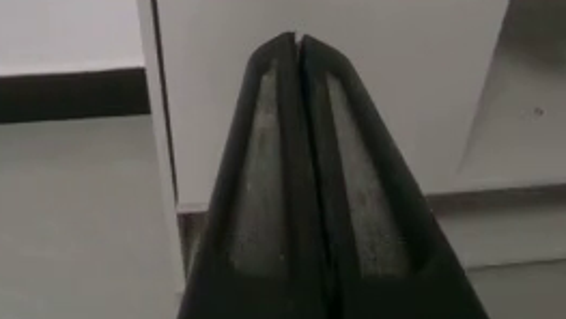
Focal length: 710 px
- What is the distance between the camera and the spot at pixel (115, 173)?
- ~91.4 centimeters
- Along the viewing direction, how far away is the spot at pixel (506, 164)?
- ~75.9 centimeters
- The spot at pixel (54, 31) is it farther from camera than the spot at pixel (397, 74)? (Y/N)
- Y
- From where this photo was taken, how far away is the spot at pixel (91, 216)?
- ~87.4 centimeters
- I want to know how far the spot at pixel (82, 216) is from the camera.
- ~87.3 centimeters
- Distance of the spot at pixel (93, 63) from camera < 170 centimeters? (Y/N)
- Y
